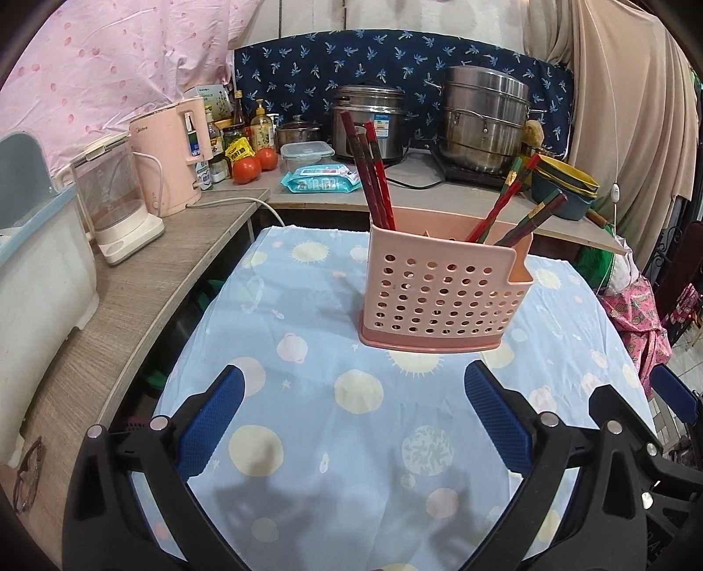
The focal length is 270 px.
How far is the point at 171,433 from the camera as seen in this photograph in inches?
2.27

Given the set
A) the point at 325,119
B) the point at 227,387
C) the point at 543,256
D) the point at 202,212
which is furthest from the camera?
the point at 325,119

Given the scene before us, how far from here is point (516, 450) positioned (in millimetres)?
60

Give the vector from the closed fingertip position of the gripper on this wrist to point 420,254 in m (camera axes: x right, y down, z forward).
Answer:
(0.058, -0.061, 0.094)

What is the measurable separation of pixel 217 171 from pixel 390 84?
711 mm

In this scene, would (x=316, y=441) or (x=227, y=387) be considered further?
(x=316, y=441)

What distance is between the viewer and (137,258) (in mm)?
359

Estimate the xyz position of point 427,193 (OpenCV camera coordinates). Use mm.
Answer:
(186, -228, 626)

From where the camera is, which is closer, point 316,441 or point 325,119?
point 316,441

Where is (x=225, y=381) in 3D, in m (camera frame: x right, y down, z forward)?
(-0.049, 0.038, 0.091)

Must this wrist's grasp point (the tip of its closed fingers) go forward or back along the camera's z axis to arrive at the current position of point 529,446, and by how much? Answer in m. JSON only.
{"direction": "back", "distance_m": 0.076}

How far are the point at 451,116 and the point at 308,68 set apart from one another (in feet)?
2.009

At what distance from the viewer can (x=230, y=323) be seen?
12.33 inches

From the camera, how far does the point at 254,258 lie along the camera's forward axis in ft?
1.375

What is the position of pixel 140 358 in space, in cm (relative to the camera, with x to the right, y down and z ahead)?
(-23.8, 8.3, 22.7)

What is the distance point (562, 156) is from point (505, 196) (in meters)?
0.958

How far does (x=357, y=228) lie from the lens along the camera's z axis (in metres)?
0.606

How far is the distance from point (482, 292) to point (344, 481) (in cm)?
21.9

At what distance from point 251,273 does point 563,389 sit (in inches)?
18.31

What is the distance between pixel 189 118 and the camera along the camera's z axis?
42.2cm

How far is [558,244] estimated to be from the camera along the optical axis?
63.9cm

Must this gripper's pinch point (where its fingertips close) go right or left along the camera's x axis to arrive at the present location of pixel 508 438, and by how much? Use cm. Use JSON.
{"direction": "right", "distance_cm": 5.1}

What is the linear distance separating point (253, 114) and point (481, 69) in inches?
31.79

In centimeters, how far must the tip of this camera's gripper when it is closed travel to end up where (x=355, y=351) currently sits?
16.9

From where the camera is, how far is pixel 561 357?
0.920 ft

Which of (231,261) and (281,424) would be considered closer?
(281,424)

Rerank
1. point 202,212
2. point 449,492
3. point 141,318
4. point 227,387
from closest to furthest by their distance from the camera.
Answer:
1. point 227,387
2. point 449,492
3. point 141,318
4. point 202,212
